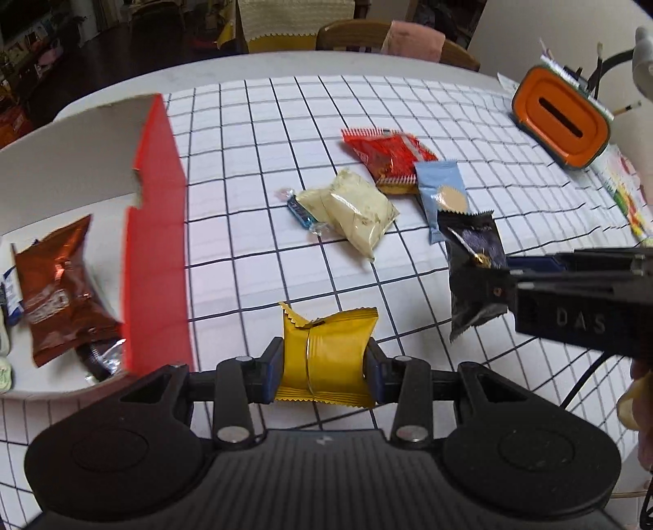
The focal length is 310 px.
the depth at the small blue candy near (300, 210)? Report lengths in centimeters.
About 26.7 cm.
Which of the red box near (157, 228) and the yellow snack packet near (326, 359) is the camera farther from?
The red box.
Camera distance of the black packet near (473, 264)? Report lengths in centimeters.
About 16.2 cm.
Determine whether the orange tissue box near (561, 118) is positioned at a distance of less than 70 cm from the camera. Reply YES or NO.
YES.
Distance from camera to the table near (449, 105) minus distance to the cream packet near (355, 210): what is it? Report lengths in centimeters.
About 18.9 cm.
